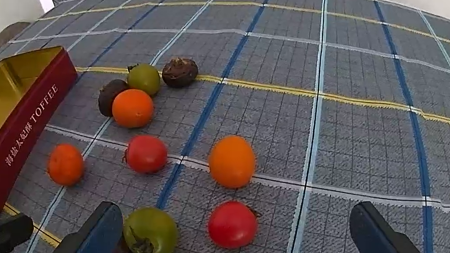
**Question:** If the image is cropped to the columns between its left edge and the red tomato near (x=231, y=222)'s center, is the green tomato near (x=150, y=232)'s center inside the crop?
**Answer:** yes

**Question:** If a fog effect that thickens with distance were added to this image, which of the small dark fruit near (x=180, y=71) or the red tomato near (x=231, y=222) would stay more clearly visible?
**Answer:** the red tomato

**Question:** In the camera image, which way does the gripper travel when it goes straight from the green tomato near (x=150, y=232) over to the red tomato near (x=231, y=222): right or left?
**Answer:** right

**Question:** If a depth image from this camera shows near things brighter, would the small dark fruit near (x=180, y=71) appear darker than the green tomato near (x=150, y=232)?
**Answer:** yes

